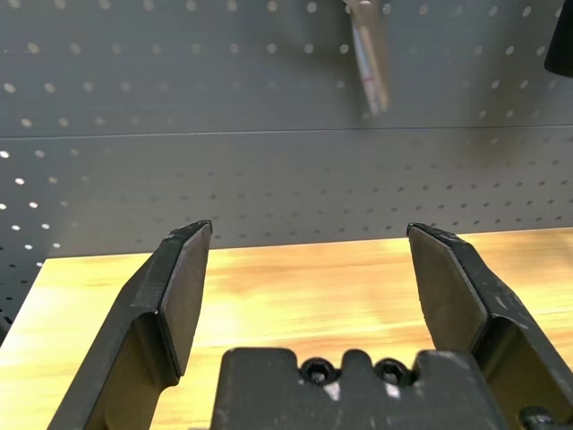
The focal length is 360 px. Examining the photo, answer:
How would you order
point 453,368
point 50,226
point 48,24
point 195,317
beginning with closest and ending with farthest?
1. point 453,368
2. point 195,317
3. point 48,24
4. point 50,226

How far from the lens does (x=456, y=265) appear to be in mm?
90

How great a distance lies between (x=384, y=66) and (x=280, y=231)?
0.552ft

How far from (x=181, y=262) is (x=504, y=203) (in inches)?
14.16

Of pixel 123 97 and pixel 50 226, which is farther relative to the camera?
pixel 50 226

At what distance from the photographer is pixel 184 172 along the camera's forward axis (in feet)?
0.92

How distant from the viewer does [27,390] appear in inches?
9.40

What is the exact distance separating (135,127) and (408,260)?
0.879ft

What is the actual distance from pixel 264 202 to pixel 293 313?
0.10 meters

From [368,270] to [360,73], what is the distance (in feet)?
0.58

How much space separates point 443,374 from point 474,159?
29.9 cm

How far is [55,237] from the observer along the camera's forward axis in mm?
308

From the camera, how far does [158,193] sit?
291 millimetres

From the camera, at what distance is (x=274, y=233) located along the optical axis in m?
0.34

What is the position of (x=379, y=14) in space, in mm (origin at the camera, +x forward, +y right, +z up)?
(222, 61, 128)

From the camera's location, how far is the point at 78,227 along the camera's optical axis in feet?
1.00

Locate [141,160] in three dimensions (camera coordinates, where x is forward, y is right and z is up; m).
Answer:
(0.269, -0.109, 0.042)

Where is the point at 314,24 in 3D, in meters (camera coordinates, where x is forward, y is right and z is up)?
(0.221, 0.020, 0.121)

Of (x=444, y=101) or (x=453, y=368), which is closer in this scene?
(x=453, y=368)

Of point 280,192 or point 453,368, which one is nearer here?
point 453,368

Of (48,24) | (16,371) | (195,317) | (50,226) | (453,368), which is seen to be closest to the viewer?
(453,368)

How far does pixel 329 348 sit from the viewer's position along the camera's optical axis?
27.0 centimetres

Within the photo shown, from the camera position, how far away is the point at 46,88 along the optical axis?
8.89 inches
